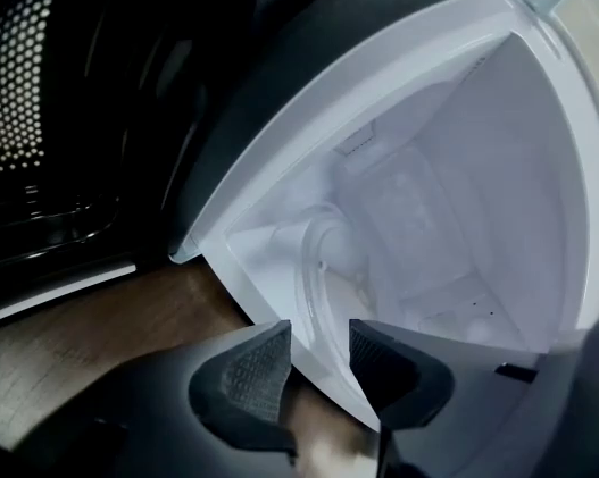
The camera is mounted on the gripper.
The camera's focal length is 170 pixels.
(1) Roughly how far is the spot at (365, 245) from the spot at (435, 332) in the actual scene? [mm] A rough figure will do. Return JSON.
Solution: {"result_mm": 200}
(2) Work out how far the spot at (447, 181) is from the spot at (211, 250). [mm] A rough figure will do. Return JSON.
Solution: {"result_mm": 320}
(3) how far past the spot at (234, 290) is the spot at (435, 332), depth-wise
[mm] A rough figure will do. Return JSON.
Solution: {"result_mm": 88}
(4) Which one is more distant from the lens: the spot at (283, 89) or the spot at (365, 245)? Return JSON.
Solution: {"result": "spot at (365, 245)"}
